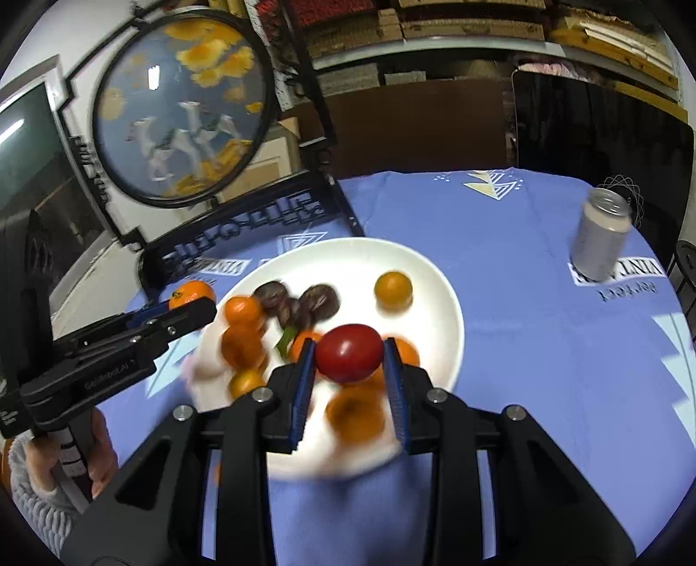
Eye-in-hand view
Input: Is the small red tomato at (349, 352) located up or down from the white oval plate at (349, 264), as seen in the picture?
Output: down
Input: If the small red tomato at (349, 352) is the reference, is the white oval plate at (349, 264) farther from the camera or closer?
Output: farther
Input: Looking at the gripper camera image, is the small red tomato at (349, 352) narrower than 1 centimeter?
Output: No
